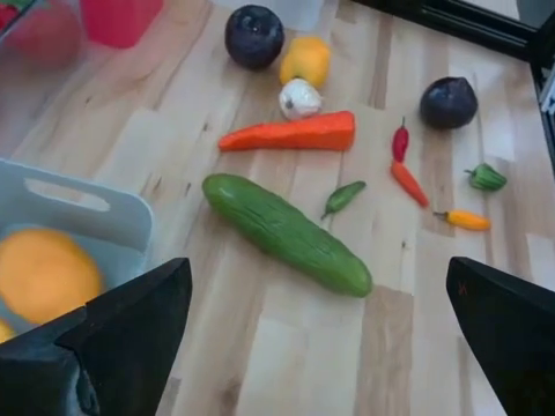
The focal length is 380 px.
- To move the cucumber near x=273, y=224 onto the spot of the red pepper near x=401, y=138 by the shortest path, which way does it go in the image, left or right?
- Right
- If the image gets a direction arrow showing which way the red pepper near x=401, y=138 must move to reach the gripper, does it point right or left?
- Left
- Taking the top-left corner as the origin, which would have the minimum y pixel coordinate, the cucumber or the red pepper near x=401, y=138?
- The red pepper
